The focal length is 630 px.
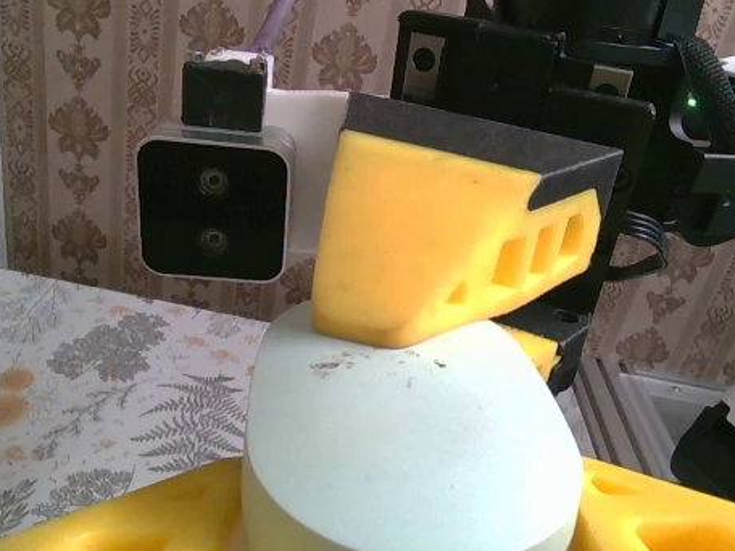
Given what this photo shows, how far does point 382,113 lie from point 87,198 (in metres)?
0.711

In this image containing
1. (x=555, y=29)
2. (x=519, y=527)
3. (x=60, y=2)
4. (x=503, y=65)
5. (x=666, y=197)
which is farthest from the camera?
(x=60, y=2)

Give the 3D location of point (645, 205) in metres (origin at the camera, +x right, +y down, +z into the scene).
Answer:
(0.108, -0.027, 0.238)

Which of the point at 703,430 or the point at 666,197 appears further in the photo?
the point at 703,430

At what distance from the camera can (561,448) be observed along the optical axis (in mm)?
72

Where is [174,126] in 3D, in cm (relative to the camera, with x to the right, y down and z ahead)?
(-5.4, -4.2, 17.5)

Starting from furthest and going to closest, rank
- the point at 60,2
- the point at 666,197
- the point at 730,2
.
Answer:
the point at 60,2, the point at 730,2, the point at 666,197

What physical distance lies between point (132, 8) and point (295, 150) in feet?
1.860

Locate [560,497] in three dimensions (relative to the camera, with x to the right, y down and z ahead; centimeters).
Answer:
(2.0, 2.3, 6.6)

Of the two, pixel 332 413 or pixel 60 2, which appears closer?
pixel 332 413

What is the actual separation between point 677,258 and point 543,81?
654mm

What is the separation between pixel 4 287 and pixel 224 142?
62.7 centimetres

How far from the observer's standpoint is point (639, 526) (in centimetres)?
6.8

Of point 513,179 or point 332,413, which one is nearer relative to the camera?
point 332,413

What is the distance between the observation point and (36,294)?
68.7 cm

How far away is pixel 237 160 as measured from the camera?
170mm

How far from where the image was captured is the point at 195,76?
0.172 m

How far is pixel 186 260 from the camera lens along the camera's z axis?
0.596 feet

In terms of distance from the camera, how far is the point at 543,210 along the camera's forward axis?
0.104 meters

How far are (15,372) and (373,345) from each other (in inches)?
22.94

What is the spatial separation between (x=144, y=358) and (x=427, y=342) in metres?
0.586

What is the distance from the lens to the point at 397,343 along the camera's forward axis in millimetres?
87

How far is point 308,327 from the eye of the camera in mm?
91
